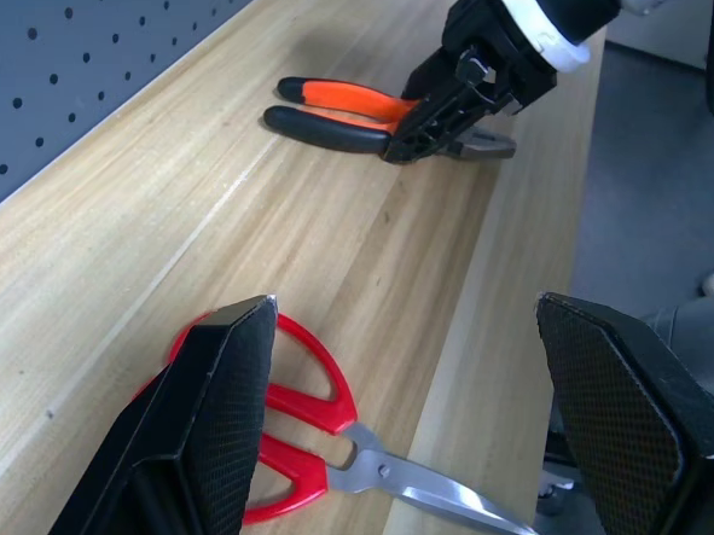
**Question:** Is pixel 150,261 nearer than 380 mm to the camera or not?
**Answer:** yes

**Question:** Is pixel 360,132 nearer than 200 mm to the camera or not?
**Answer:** no

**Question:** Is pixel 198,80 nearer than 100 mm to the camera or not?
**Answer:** no

